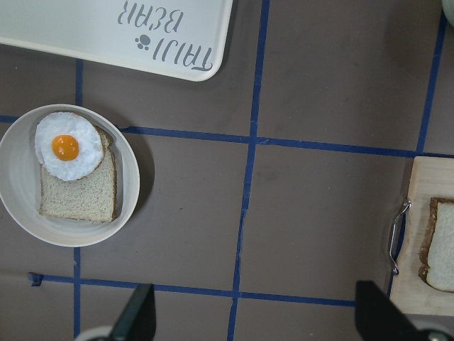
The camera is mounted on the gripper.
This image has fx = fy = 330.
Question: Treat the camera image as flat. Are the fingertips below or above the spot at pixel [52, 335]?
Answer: above

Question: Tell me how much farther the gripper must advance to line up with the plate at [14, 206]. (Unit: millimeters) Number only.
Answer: 302

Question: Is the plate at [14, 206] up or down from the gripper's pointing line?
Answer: down

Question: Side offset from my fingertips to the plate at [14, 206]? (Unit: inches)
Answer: 12.4 to the left

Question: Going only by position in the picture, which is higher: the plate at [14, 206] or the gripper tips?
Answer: the plate at [14, 206]

